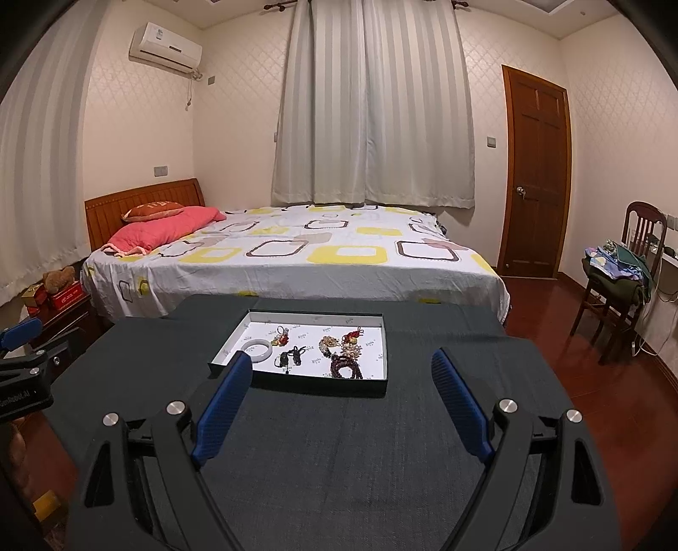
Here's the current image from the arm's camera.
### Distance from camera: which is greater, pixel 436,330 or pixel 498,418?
Pixel 436,330.

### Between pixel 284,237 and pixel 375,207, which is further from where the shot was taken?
Pixel 375,207.

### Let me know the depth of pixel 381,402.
0.389m.

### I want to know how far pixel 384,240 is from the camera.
1.018m.

